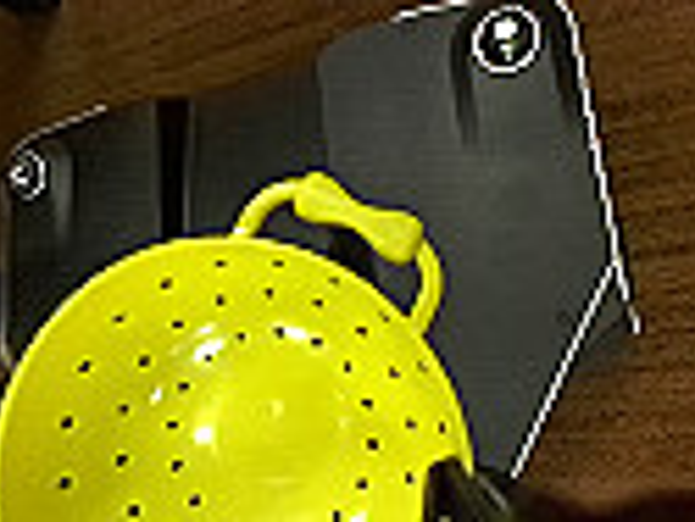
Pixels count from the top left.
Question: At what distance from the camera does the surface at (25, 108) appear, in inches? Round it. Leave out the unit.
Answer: 36

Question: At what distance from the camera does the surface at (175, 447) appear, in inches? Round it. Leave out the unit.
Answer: 6

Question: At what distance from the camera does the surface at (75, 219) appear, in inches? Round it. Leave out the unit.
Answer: 23

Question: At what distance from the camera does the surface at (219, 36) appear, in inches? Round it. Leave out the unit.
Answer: 25

